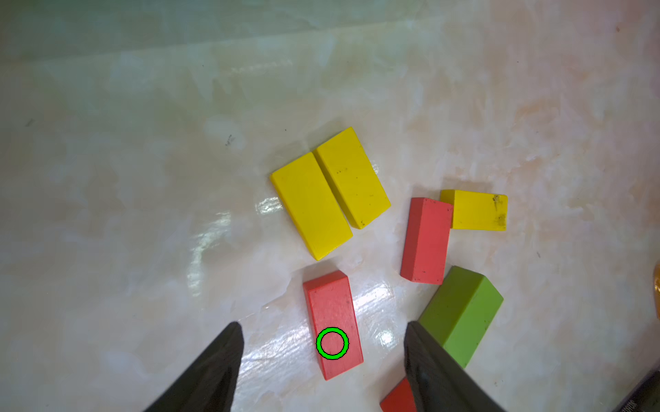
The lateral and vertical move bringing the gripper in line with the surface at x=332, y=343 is 4mm right and 59mm down.
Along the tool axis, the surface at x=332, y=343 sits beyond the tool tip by 35mm.
